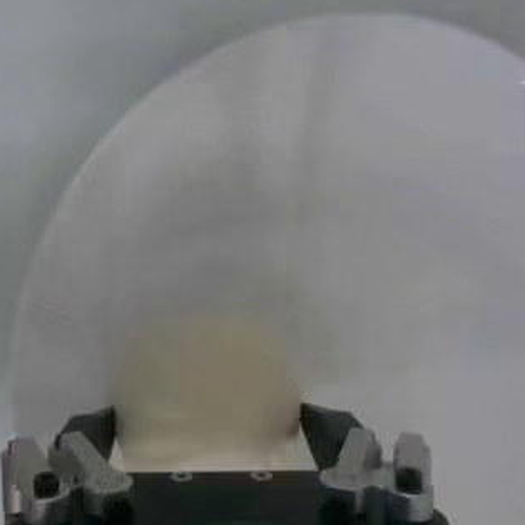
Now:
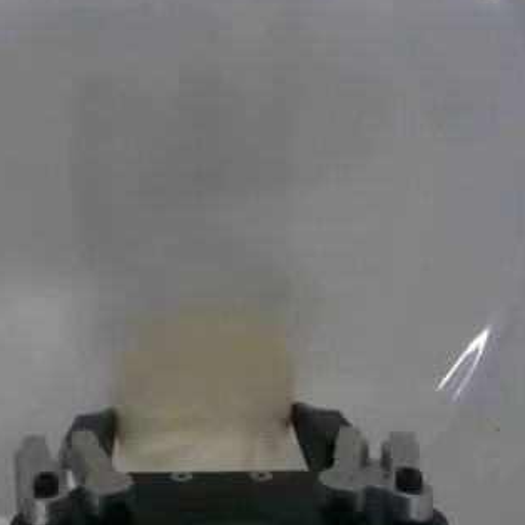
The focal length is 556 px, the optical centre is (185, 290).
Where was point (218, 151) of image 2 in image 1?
[390, 363]
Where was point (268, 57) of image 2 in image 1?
[439, 279]
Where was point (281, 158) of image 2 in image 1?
[446, 368]
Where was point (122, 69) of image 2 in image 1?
[311, 291]
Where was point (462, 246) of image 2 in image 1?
out of view
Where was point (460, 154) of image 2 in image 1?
out of view
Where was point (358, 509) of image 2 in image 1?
on the gripper
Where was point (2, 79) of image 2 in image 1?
[208, 302]
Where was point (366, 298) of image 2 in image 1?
[519, 499]
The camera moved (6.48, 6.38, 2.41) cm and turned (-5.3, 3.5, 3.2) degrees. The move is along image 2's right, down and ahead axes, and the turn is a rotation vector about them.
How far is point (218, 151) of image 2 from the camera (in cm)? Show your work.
Match in image 1: (390, 363)
Lens distortion: small
With the camera's turn undone = (390, 363) rotated by (5.3, -3.5, -3.2) degrees = (353, 300)
Shift in y = 300 - 151 = 149 px
Pixels from centre = 300 - 290 = 10 px
Depth = (focal length × move down - pixels from centre × move ahead) / shift = (556 × 6.38 - 10 × 2.41) / 149 = (3547.28 - 24.1) / 149 = 3523.18 / 149 = 23.6 cm
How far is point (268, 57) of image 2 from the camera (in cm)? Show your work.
Match in image 1: (439, 279)
Lens distortion: small
With the camera's turn undone = (439, 279) rotated by (5.3, -3.5, -3.2) degrees = (398, 215)
Shift in y = 215 - 57 = 158 px
Pixels from centre = 215 - 290 = -75 px
Depth = (focal length × move down - pixels from centre × move ahead) / shift = (556 × 6.38 - (-75) × 2.41) / 158 = (3547.28 - (-180.75)) / 158 = 3728.03 / 158 = 23.6 cm
